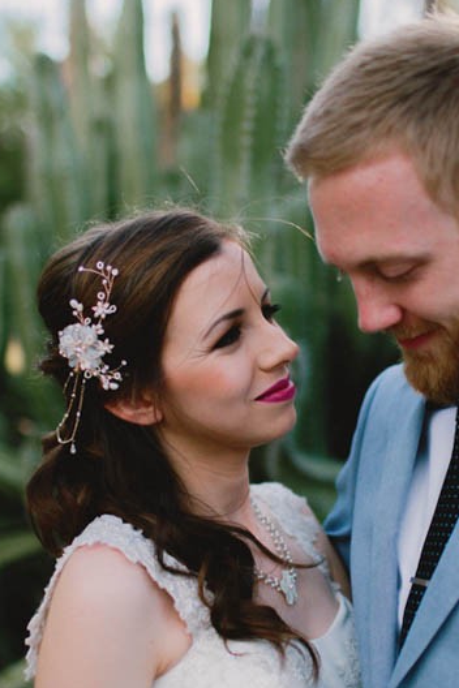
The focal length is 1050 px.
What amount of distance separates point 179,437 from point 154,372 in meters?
0.17

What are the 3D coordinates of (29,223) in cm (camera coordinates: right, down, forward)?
(-85, -51, 449)

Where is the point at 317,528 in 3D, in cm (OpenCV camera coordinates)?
(20, 42, 239)

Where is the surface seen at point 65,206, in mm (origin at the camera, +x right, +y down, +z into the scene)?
(-734, -615, 4739)

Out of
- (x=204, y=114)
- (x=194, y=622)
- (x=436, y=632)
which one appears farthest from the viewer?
(x=204, y=114)

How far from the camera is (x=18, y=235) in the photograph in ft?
14.5

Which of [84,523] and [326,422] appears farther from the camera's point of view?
[326,422]

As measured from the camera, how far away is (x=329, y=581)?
2248 millimetres

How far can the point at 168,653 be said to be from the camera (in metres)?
1.84

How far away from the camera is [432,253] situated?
1636 millimetres

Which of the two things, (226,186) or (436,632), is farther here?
(226,186)

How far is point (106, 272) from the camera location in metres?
2.05

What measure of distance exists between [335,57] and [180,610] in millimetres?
3066

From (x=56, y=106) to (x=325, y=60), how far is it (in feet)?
4.35

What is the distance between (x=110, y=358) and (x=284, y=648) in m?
0.65

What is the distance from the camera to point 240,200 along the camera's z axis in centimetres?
384

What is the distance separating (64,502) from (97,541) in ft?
0.85

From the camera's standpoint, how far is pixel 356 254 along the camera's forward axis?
1686 millimetres

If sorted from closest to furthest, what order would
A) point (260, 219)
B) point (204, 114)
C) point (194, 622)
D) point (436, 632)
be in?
point (436, 632)
point (194, 622)
point (260, 219)
point (204, 114)

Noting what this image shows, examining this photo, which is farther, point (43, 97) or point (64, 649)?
point (43, 97)

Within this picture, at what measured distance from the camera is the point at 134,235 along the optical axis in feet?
6.80

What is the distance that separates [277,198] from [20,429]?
200cm

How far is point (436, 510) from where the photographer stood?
171 cm
